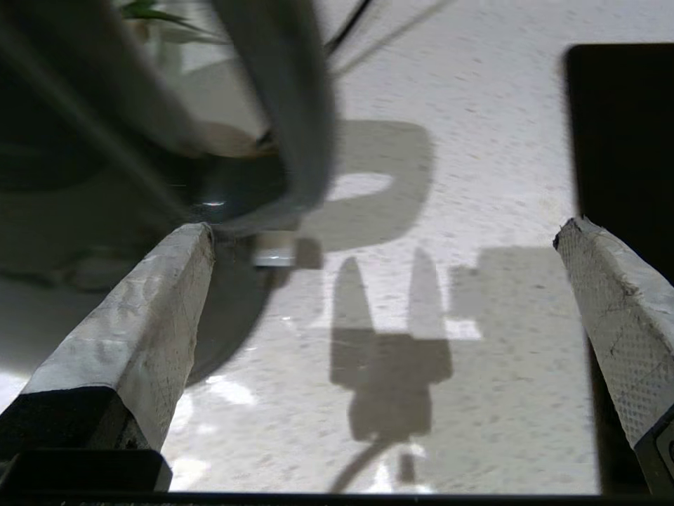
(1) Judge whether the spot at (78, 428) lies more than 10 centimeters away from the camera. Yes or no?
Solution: No.
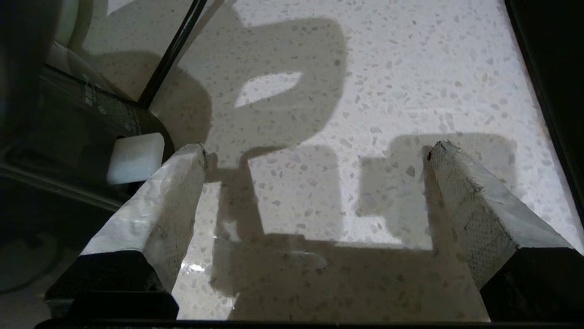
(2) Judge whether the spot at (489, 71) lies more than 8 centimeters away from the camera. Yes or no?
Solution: Yes.
